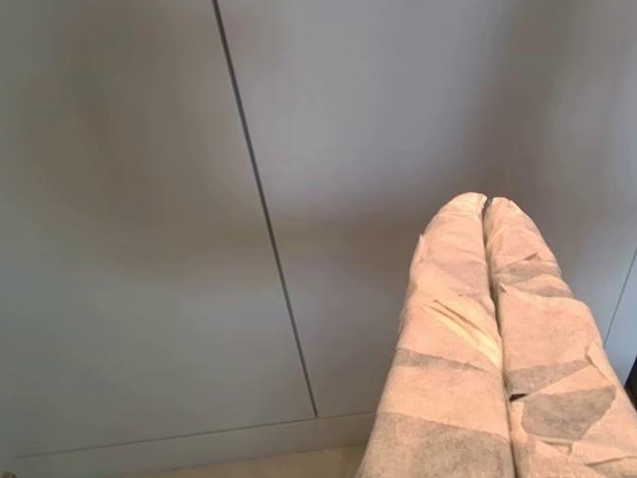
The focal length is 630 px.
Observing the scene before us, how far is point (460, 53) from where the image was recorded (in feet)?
1.839

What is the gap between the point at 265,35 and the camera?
54.2cm

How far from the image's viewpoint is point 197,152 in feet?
2.034

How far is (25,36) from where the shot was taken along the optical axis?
0.534 meters

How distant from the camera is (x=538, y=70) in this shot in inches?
22.65

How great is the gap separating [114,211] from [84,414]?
383mm

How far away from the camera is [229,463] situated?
1.073 m

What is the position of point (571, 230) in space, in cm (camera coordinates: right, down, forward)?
(30.4, -1.2, 73.1)

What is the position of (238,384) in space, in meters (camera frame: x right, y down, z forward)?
(-0.110, 0.201, 0.903)

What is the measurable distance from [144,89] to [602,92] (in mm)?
428

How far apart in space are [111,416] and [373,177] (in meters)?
0.536

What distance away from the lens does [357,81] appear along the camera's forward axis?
0.575 meters

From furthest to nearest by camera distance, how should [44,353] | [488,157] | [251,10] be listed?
[44,353], [488,157], [251,10]

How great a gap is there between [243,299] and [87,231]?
0.187 metres

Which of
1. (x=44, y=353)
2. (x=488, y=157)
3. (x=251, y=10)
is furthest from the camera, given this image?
(x=44, y=353)

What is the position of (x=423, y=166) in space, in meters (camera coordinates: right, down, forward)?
(0.107, -0.076, 0.649)

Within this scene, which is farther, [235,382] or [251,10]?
[235,382]

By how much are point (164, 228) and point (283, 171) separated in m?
0.141

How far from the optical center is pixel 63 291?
737 mm

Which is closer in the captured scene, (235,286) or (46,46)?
(46,46)

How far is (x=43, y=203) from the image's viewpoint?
0.650 metres

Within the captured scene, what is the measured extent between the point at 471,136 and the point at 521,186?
0.316 ft

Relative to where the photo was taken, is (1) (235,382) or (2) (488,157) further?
(1) (235,382)
